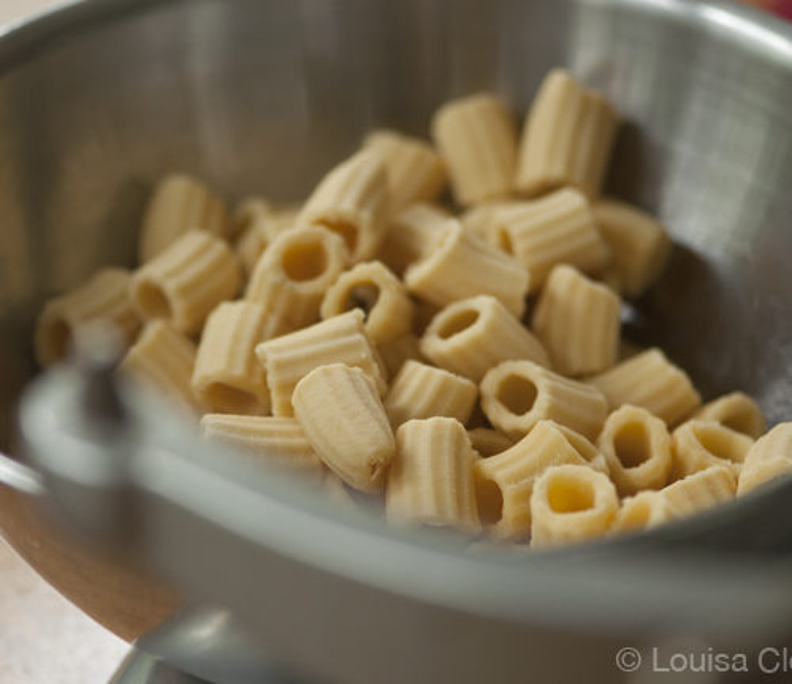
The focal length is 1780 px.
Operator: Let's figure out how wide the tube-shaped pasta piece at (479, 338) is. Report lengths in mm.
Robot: 17 mm
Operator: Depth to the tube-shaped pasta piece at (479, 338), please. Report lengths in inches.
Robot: 13.6 in
